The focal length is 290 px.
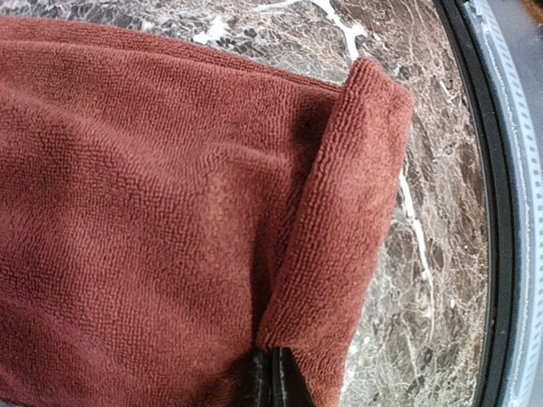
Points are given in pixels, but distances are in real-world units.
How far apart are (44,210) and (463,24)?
1.016 feet

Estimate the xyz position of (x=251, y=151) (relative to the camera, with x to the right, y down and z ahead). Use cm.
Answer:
(-0.4, -1.6, 8.9)

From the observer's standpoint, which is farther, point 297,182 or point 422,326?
point 422,326

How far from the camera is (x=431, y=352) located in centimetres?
12.7

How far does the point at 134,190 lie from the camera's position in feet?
0.252

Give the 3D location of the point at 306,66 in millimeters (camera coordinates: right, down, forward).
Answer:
(19, -63, 121)

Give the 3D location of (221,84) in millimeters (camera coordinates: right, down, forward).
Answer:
(-15, -42, 94)

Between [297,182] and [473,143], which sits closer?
[297,182]

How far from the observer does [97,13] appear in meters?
0.095

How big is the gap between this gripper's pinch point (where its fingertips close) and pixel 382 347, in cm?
6.0

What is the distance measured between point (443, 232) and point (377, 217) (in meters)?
0.077

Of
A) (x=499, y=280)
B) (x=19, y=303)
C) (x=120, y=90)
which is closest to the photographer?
(x=19, y=303)

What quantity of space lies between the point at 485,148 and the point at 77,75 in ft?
0.764

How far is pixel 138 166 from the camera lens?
7.8 centimetres

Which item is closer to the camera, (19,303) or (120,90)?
(19,303)

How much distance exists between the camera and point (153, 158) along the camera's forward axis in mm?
82

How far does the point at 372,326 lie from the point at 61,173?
0.134m

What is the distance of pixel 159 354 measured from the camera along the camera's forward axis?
7.6 cm

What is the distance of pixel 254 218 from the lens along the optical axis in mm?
89

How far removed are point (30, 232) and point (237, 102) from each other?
3.13 inches

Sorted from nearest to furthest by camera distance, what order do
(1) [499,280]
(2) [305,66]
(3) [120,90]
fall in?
1. (3) [120,90]
2. (2) [305,66]
3. (1) [499,280]

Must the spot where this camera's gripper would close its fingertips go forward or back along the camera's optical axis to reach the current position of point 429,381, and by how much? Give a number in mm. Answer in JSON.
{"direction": "forward", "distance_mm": 33}

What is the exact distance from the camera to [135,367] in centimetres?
7.4

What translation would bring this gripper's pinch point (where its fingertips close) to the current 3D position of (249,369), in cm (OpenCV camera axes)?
(-0.7, -0.6, -1.7)

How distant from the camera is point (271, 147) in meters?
0.092

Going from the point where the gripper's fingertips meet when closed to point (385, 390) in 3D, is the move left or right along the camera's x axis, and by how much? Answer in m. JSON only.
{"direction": "right", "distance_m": 0.058}

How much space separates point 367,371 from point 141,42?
16.9 cm
